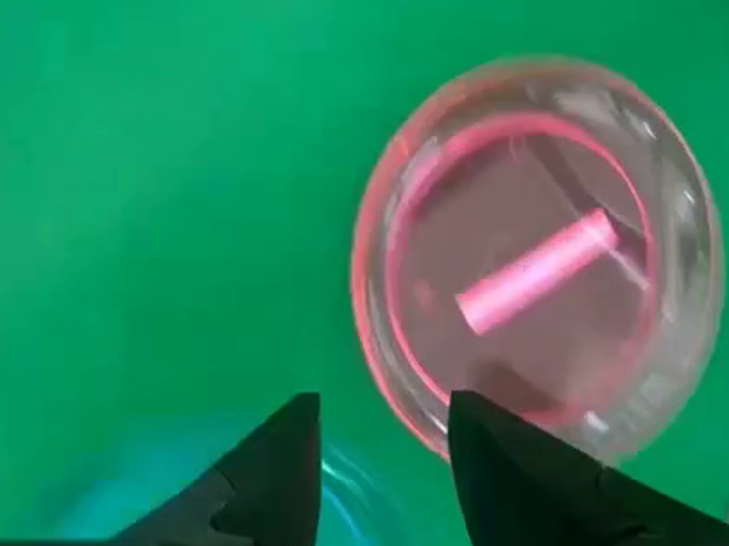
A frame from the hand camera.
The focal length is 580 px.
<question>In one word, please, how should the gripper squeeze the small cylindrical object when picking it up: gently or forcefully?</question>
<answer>Gently</answer>
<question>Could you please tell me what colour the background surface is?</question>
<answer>Bright green</answer>
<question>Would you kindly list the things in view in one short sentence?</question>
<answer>A clear, pink-tinted round dish with a small pink cylinder in it, part of a translucent teal round object, and two dark gripper fingers are in view on a green surface.</answer>
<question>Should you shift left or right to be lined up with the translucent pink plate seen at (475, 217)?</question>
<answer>right</answer>
